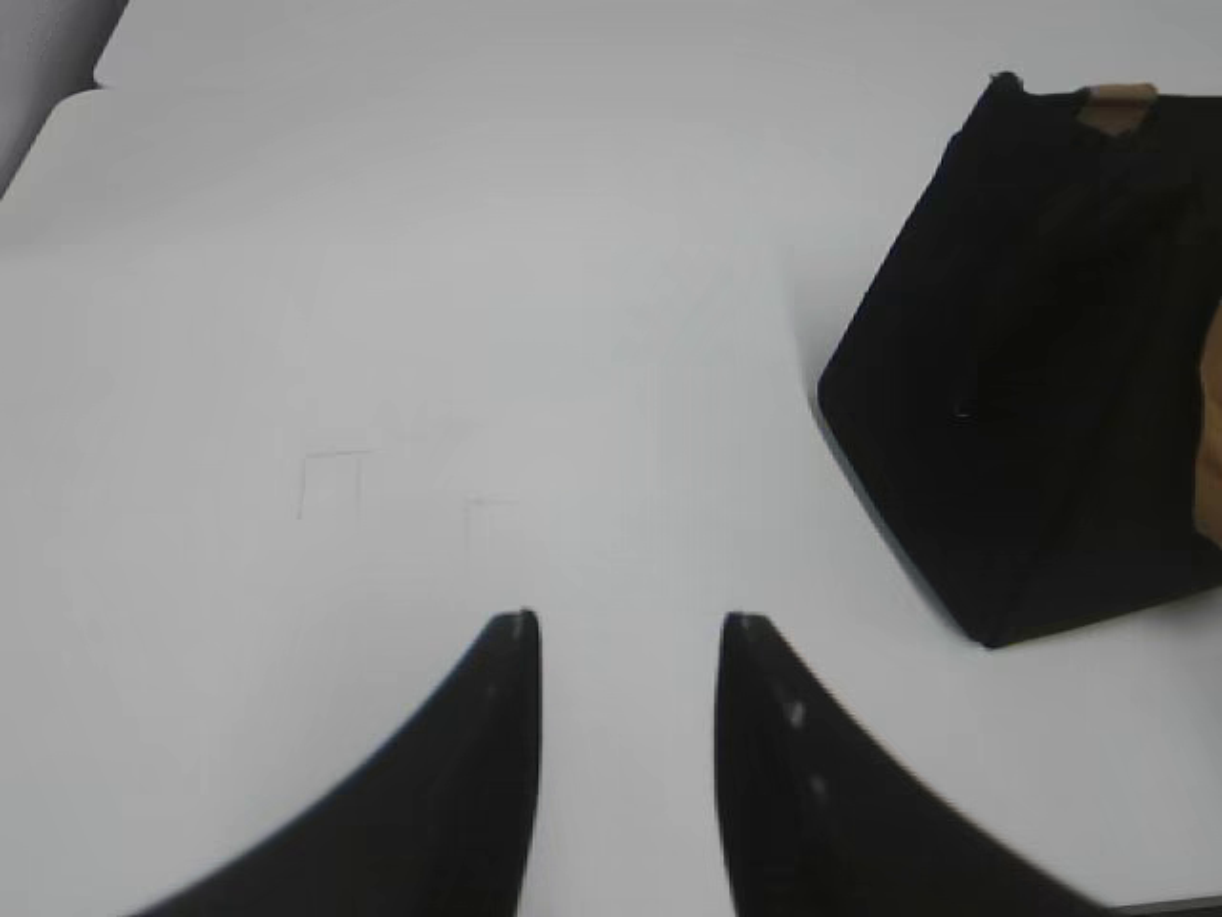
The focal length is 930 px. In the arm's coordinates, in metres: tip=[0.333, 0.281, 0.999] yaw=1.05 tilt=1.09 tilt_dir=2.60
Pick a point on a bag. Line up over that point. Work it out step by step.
Bag: pixel (1032, 383)
Spot straight below the gripper: below the image
Gap right in the image: about 0.133 m
Gap up in the image: about 0.158 m
Image right, in the arm's axes = (cos(yaw), sin(yaw)) = (cos(1.05), sin(1.05)) = (0.498, 0.867)
Image up, in the arm's axes = (-sin(yaw), cos(yaw)) = (-0.867, 0.498)
Move = gap right * image right + gap up * image up = 0.133 * (0.498, 0.867) + 0.158 * (-0.867, 0.498) = (-0.071, 0.194) m
New position = tip + move = (0.333, 0.281) + (-0.071, 0.194) = (0.262, 0.475) m
Distance to move = sqrt((-0.071)^2 + 0.194^2) = 0.207 m
Lined up to begin with (within 0.02 m)? 0.207 >= 0.02, so no
